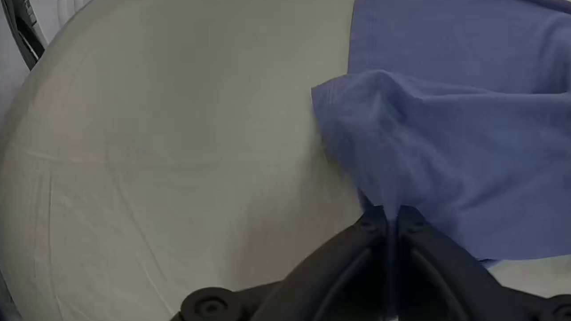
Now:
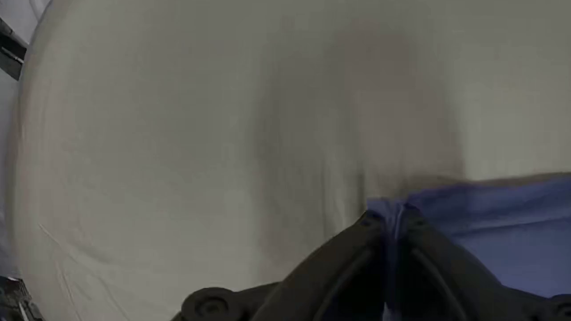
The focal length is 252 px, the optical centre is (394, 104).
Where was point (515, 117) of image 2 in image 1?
[465, 55]
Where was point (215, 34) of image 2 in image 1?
[266, 22]
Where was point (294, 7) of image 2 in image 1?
[321, 11]
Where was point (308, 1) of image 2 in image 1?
[329, 9]
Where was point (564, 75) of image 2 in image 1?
[497, 39]
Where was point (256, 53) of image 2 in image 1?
[297, 30]
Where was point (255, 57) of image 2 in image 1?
[297, 31]
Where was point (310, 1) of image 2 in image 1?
[331, 8]
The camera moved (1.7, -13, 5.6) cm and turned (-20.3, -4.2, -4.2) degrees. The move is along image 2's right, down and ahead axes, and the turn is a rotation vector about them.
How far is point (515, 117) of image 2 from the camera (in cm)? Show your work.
Match in image 1: (465, 55)
Lens distortion: too large to triangulate
Depth by eye ≈ 14.6 cm
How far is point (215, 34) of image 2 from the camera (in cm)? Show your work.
Match in image 1: (266, 22)
Lens distortion: too large to triangulate
Depth by eye ≈ 15.0 cm
